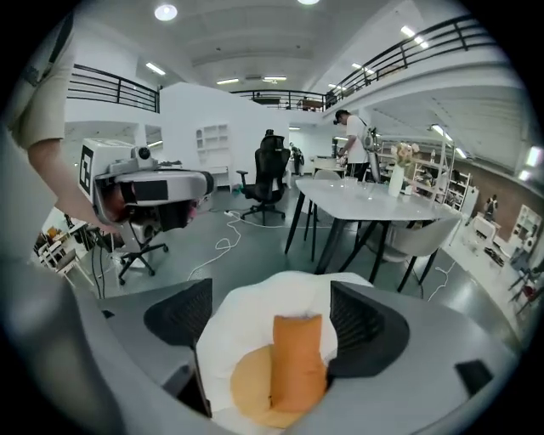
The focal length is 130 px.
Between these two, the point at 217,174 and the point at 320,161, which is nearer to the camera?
the point at 320,161

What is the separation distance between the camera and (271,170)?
1.47 meters

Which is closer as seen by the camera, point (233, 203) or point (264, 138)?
point (264, 138)

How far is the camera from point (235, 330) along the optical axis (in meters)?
0.41

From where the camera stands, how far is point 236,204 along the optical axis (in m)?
2.51

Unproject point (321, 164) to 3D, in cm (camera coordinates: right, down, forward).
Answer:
(87.9, -95.0, 202.1)

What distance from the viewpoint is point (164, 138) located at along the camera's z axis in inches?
107.95

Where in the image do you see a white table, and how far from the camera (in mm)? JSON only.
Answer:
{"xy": [383, 203], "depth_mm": 469}

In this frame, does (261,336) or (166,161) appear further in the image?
(166,161)

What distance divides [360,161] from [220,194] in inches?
123.56

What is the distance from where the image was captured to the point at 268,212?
6.930 feet

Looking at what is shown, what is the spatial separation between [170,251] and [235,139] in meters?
3.22

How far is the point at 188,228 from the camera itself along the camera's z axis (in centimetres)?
170.7

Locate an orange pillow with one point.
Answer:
(298,361)

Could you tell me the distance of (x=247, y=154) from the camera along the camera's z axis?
11.161ft

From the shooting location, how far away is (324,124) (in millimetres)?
4193

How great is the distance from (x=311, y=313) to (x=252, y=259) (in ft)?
2.79

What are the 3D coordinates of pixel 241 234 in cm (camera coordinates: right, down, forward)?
(-35.9, 18.1, 158.5)

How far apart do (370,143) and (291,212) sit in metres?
1.51
